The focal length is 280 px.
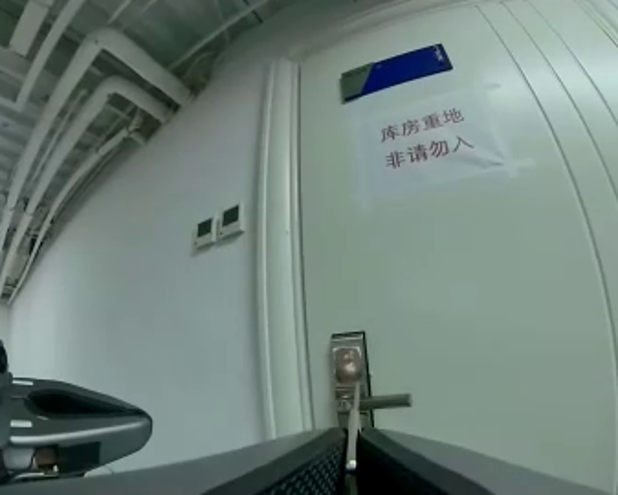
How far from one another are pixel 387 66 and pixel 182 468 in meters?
0.834

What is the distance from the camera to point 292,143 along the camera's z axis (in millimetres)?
735

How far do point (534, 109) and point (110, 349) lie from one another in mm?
1550

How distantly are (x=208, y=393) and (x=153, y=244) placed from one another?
596 millimetres

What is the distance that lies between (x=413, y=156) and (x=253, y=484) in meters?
0.592

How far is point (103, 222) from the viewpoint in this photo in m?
1.369

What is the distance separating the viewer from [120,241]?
3.859 feet

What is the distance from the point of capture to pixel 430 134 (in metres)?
0.540

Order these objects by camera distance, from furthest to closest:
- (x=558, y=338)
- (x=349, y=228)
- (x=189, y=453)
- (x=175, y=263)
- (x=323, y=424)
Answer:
1. (x=175, y=263)
2. (x=189, y=453)
3. (x=349, y=228)
4. (x=323, y=424)
5. (x=558, y=338)

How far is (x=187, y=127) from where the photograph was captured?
3.683 ft

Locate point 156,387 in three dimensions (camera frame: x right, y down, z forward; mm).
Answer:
(-499, 418, 773)

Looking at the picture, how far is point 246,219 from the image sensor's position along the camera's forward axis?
2.414 feet

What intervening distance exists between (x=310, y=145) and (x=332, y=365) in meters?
0.523

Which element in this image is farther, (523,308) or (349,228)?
(349,228)

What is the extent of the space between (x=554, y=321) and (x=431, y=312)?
0.677 ft

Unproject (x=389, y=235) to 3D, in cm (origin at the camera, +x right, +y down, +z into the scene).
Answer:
(15.2, -2.6, 51.7)

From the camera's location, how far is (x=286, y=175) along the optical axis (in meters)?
0.702

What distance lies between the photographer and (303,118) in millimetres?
751

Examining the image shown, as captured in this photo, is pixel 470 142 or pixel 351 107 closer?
pixel 470 142

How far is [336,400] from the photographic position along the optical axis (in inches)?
18.25

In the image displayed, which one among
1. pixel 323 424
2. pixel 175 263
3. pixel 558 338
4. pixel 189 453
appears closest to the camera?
pixel 558 338

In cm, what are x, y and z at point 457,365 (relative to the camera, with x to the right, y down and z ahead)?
(24.0, 18.8, 38.0)

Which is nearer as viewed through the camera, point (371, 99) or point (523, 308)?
point (523, 308)
